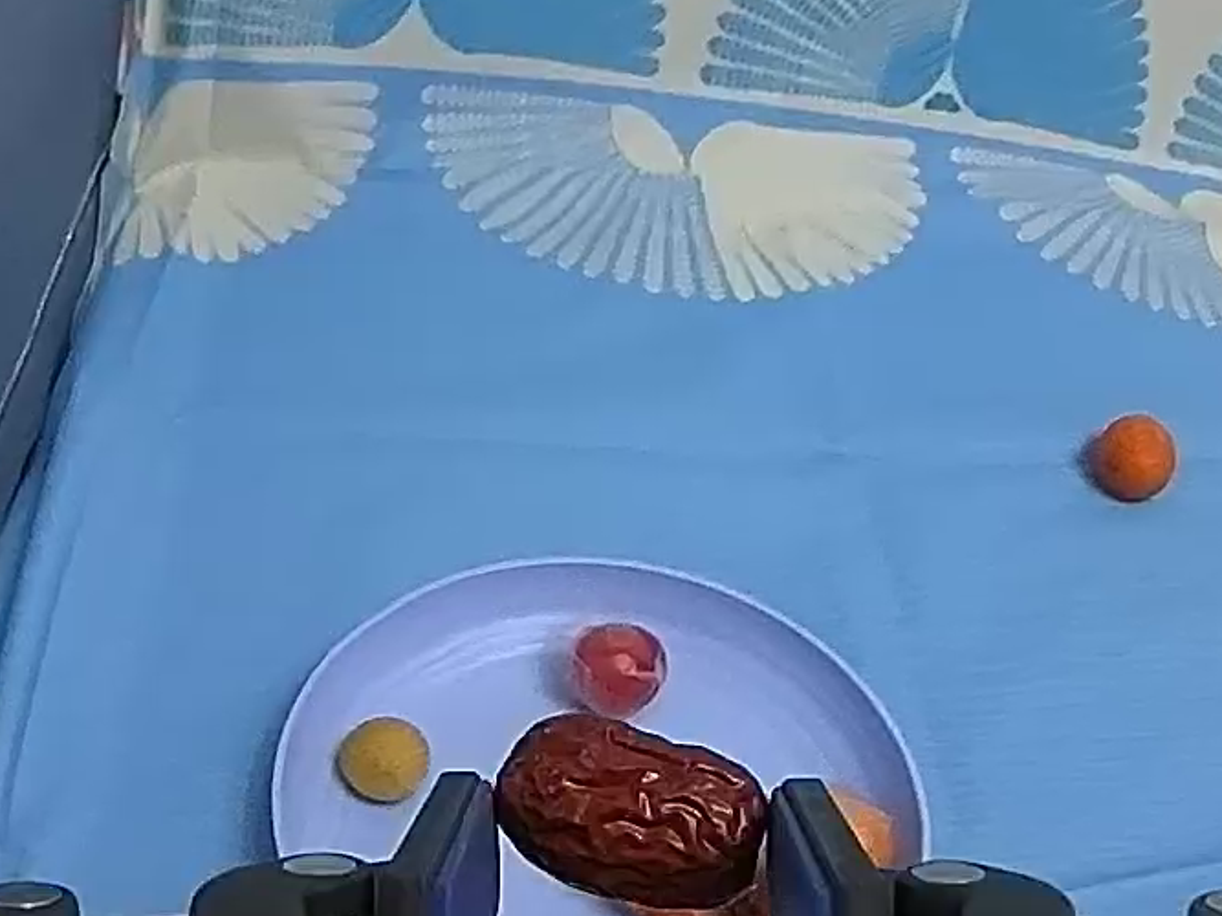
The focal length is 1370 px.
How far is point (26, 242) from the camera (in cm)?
51.2
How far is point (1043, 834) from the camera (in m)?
0.436
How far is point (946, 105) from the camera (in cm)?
76.2
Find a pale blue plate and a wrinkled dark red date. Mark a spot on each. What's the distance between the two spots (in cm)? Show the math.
Pale blue plate: at (471, 656), depth ~ 45.3 cm
Wrinkled dark red date: at (623, 812), depth ~ 13.7 cm
Offset in the image plane ~ 6.0 cm
Depth offset = 45.3 - 13.7 = 31.6 cm
Total distance = sqrt(offset in the image plane**2 + depth offset**2) = sqrt(6.0**2 + 31.6**2) = 32.2 cm
